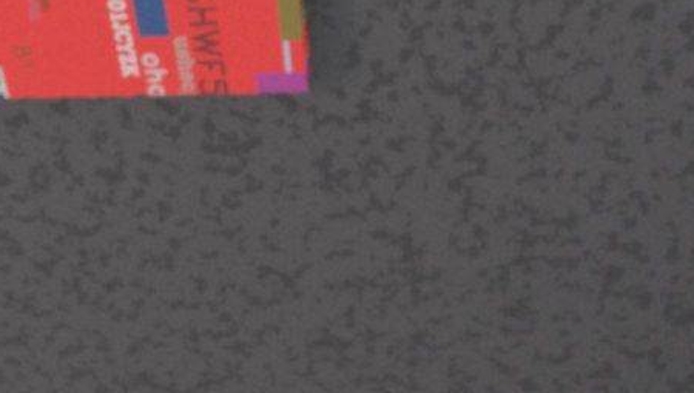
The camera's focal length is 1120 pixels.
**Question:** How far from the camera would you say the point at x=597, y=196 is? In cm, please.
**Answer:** 45.8 cm

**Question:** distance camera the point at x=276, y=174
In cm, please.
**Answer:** 46.0 cm

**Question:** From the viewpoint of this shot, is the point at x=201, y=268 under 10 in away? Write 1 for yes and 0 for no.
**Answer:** 0

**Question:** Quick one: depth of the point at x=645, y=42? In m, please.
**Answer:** 0.412 m

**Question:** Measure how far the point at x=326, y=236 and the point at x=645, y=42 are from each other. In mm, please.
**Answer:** 154 mm

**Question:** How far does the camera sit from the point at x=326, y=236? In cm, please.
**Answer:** 48.0 cm

